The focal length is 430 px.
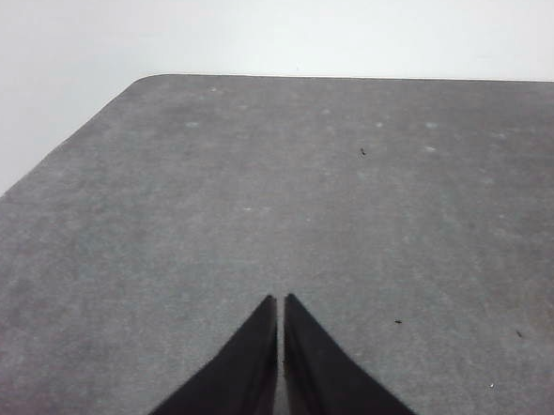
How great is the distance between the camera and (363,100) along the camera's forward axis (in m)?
0.611

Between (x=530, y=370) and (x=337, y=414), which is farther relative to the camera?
(x=530, y=370)

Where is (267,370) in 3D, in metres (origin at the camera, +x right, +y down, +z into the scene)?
(-0.002, 0.037, 0.097)

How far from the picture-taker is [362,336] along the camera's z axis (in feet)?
0.851

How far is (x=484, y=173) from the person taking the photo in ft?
1.418

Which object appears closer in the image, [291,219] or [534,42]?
[291,219]

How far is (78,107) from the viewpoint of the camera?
0.737 meters

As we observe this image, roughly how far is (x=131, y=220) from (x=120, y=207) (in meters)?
0.025

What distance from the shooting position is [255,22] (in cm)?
65.9

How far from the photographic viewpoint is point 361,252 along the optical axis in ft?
1.074

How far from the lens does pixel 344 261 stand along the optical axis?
0.318 meters

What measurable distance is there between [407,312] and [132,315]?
0.579 feet

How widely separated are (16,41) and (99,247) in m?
0.535

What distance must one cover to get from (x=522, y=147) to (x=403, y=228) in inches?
9.12

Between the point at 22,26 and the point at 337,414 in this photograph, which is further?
the point at 22,26

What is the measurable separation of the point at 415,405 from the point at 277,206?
20.3 cm

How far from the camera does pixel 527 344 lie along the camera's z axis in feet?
0.837

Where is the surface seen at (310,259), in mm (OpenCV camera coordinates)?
(25, 39, 320)

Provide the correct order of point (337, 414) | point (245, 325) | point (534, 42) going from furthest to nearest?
1. point (534, 42)
2. point (245, 325)
3. point (337, 414)

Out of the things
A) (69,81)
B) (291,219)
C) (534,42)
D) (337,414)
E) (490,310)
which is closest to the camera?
(337,414)

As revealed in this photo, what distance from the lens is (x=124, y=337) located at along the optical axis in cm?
25.9

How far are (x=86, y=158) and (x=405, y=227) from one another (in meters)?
0.331

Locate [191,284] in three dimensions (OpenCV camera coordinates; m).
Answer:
(-0.060, 0.053, 0.297)
